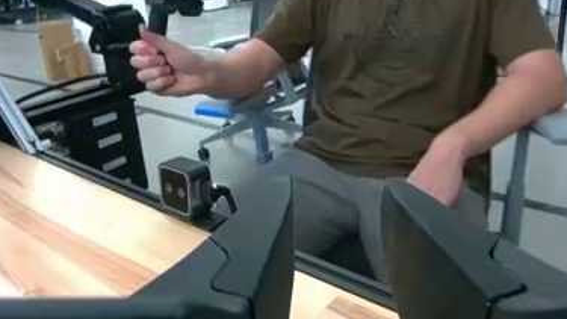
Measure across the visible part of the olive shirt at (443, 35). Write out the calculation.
Actual size ~ 35.2 cm
Endpoints: (310, 83), (536, 2)
Apparent size = sqrt((536 - 310)**2 + (83 - 2)**2) = 240 px
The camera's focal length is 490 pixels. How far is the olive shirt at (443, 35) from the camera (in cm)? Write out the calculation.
Distance = focal length * actual size / apparent size = 490 * 35.2 / 240 = 71.9 cm
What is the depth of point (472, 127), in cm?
61.6
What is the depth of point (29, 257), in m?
0.441
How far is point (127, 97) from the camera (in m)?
0.927
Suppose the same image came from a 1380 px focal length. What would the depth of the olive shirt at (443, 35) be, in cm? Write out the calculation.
Distance = focal length * actual size / apparent size = 1380 * 35.2 / 240 = 202.4 cm
